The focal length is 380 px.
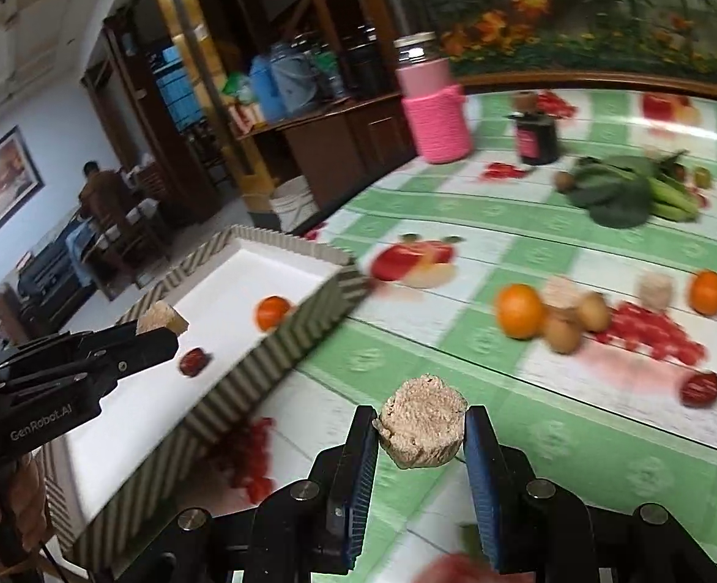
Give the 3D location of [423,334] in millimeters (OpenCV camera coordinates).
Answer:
(45, 30, 257)

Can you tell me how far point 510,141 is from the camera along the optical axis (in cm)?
49.7

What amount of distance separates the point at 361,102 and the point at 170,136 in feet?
8.832

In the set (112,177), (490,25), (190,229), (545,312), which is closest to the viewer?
(545,312)

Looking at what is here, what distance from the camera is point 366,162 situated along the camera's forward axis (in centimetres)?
152.1

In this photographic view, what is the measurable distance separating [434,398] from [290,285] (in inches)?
10.17

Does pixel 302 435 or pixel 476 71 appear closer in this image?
pixel 302 435

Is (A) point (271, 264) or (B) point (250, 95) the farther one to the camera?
(B) point (250, 95)

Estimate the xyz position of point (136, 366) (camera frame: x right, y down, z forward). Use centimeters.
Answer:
(-11.8, 3.6, 17.1)

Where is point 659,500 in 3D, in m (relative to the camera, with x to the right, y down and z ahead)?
(0.137, 0.096, 0.113)

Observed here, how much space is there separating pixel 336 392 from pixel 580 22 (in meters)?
1.314

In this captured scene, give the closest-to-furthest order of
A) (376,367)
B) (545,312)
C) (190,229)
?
1. (545,312)
2. (376,367)
3. (190,229)

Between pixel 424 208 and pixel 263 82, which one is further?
pixel 263 82

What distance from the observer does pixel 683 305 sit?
0.604 ft

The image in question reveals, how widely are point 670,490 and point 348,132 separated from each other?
1.524m

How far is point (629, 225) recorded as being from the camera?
263mm

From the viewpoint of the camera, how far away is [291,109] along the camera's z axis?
1530 millimetres

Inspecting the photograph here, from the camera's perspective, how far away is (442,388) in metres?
0.117

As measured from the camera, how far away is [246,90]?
1.686 meters

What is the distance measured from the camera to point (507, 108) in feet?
1.744

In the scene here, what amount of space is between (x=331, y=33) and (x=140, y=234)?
7.965 feet

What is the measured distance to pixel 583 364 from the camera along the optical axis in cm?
18.9

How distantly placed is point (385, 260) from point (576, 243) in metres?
0.172
